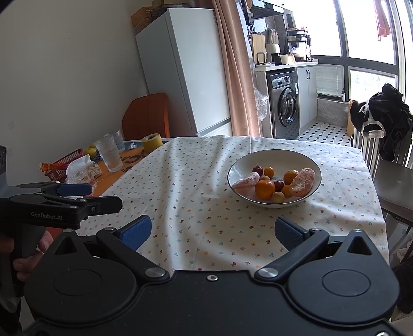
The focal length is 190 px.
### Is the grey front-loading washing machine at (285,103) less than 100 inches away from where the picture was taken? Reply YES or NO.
YES

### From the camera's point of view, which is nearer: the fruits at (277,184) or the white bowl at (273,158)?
fruits

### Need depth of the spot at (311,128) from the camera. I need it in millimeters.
2387

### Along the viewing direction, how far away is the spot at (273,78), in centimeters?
162

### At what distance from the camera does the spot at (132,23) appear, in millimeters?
1127

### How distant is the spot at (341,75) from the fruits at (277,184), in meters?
2.74

